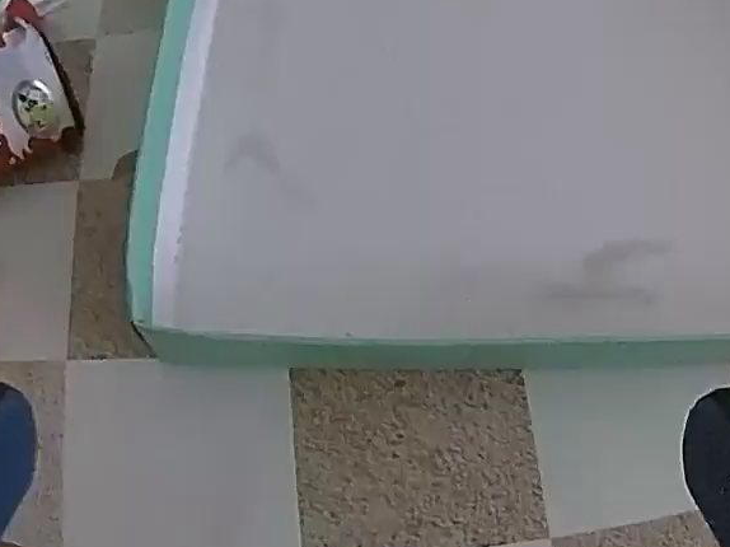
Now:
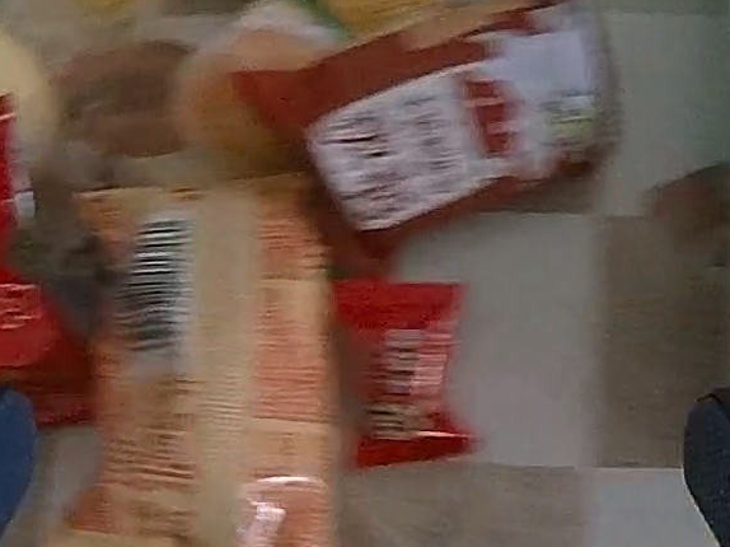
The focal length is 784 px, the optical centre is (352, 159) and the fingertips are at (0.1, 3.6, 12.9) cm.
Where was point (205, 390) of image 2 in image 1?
out of view
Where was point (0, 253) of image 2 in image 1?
out of view
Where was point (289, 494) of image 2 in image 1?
out of view
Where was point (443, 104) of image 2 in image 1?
out of view
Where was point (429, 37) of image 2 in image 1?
out of view
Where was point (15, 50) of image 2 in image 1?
out of view
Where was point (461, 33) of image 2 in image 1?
out of view
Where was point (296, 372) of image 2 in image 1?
out of view
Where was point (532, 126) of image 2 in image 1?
[6, 113]
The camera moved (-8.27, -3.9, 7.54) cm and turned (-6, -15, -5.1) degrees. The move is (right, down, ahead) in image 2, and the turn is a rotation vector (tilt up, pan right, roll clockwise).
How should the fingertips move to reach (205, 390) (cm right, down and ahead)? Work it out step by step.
In image 1: out of view, so can't triangulate
Depth by eye ≈ 14.9 cm
Right of the camera ≈ -2.9 cm
Down from the camera ≈ 4.6 cm
From the fingertips = (right, down, depth) − fingertips = (-2.9, 4.6, 14.9) − (0.1, 3.6, 12.9) = (-3.0, 1.0, 2.0) cm
Between the fingers? no
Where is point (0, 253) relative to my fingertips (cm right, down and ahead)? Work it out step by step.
In image 1: out of view, so can't triangulate
Depth by eye ≈ 17.2 cm
Right of the camera ≈ -8.4 cm
Down from the camera ≈ 2.2 cm
From the fingertips = (right, down, depth) − fingertips = (-8.4, 2.2, 17.2) − (0.1, 3.6, 12.9) = (-8.5, -1.4, 4.3) cm
Between the fingers? no
